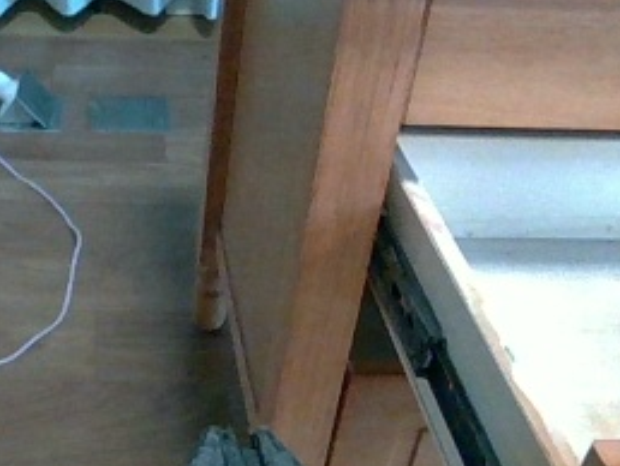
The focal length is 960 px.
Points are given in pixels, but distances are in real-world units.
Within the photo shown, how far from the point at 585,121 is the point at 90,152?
3.109ft

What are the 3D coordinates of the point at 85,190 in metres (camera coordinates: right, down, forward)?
(-0.294, -0.056, 1.233)

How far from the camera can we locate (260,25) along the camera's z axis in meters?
0.669

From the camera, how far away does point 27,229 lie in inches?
44.89

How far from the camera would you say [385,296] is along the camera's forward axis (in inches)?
19.65

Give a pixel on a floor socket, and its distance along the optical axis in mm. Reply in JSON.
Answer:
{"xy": [27, 99], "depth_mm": 1414}

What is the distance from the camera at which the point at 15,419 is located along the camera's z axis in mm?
859

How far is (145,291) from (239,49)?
36.4cm

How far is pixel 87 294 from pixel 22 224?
0.554 feet

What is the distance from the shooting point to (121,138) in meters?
1.384

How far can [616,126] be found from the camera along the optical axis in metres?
0.495

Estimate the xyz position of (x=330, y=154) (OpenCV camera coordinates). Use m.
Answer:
(0.008, -0.037, 0.469)

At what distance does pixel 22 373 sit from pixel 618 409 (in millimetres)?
605

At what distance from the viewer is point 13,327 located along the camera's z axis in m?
0.972

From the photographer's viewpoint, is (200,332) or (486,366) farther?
(200,332)

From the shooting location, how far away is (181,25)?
1798 millimetres
